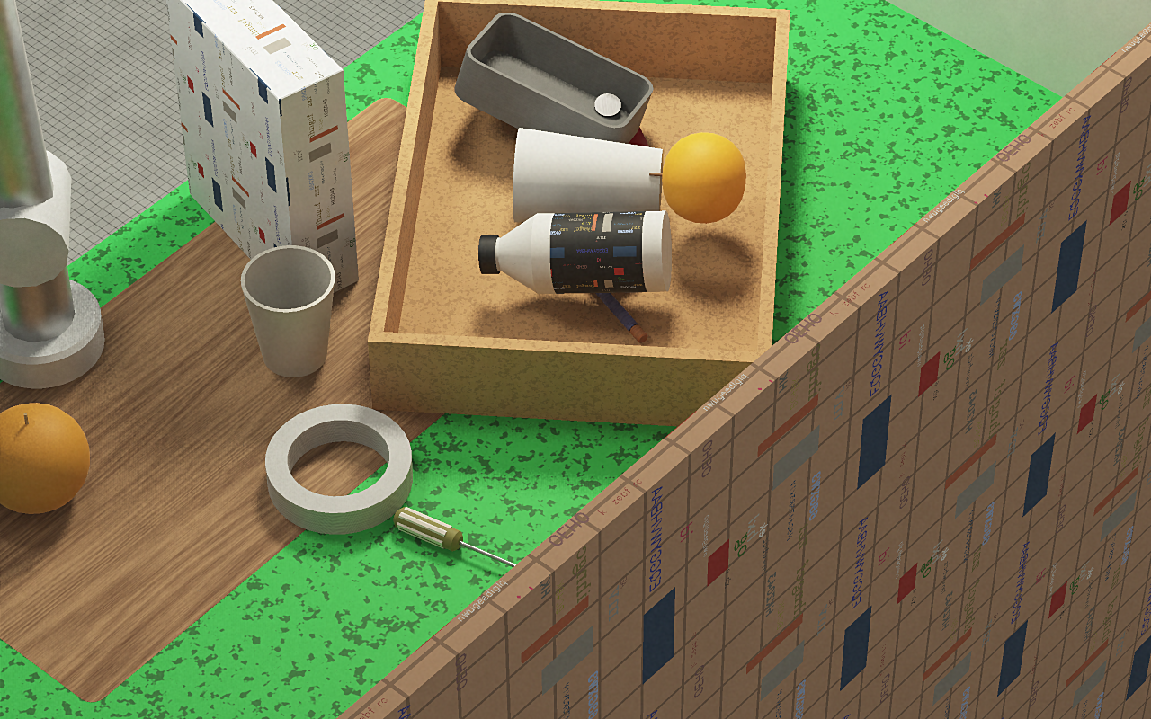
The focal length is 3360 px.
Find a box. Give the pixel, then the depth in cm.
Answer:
(264, 129), 251.8 cm

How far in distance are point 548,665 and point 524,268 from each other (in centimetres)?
59.0

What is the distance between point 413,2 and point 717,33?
1.46m

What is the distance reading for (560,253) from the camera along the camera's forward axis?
2.56m

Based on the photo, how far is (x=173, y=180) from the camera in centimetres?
396.3

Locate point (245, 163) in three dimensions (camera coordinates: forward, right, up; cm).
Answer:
(258.4, -25.4, 15.1)

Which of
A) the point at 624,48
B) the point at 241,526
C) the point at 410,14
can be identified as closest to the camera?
the point at 241,526

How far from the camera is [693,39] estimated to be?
277.8cm

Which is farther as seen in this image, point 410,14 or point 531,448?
point 410,14

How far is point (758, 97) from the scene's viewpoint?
2793 millimetres

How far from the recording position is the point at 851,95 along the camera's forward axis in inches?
110.21

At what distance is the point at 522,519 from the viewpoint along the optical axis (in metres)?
2.48

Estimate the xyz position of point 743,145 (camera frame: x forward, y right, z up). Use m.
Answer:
(2.754, 0.137, 0.176)

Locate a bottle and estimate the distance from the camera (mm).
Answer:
[584, 252], 2560 mm

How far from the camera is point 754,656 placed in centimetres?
228.3

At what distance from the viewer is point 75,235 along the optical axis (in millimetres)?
3900

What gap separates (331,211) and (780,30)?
1.375ft

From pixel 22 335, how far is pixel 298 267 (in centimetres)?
21.6

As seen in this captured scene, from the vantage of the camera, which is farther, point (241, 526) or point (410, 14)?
point (410, 14)
